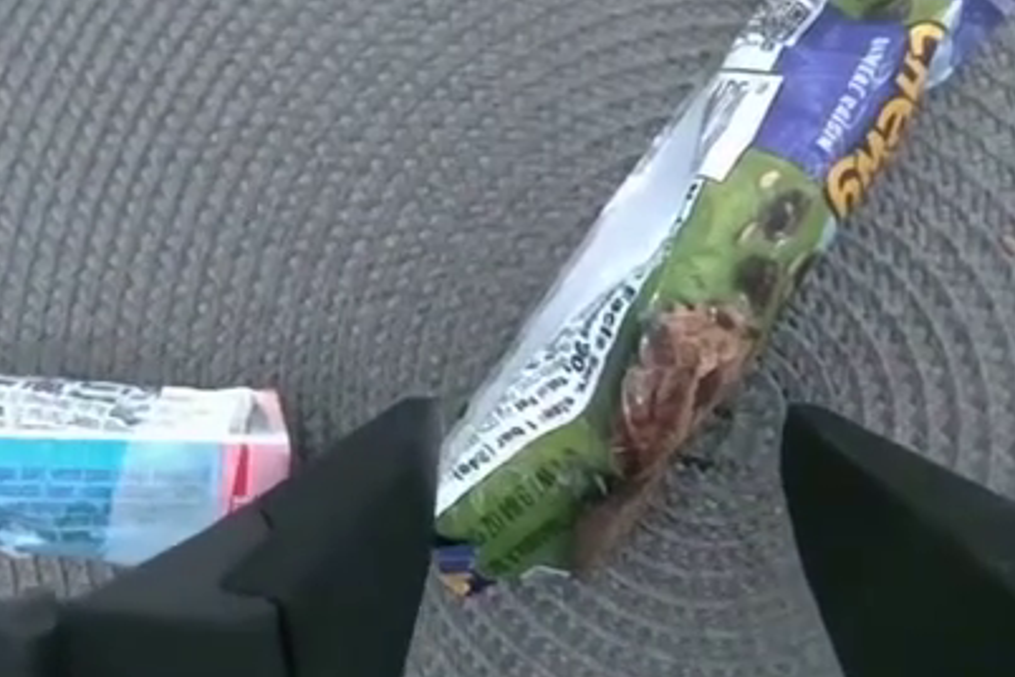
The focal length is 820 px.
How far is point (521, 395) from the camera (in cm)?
12.5
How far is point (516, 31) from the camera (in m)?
0.153
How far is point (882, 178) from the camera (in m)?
0.143
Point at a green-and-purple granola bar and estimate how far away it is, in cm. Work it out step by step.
Position in the image: (728, 238)
Endpoints: (616, 190), (782, 309)
Size in the image = √((782 - 616)² + (309 - 190)²) = 204 px
Real size ≈ 3.2 cm
Depth = focal length × real size / size in the image = 820 × 3.2 / 204 = 12.9 cm
